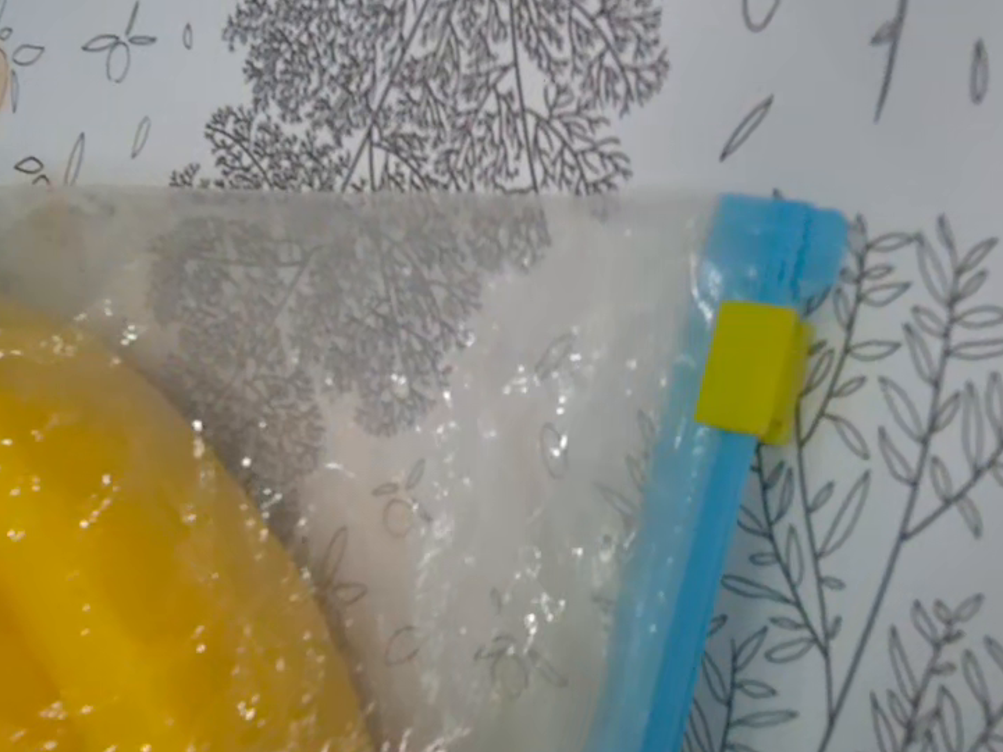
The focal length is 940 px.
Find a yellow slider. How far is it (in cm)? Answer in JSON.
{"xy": [753, 373], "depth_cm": 10.5}
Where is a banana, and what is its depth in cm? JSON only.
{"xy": [64, 574], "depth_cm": 12.0}
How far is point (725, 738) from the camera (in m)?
0.116
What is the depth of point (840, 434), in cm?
10.9
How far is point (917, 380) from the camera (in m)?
0.105
